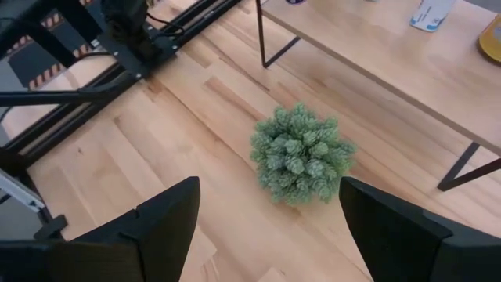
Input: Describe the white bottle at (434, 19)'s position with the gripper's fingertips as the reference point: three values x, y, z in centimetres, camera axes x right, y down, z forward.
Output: (24.5, -18.8, 23.8)
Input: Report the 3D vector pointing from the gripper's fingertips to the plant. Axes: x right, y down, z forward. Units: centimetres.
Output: (6.1, -0.1, 23.2)
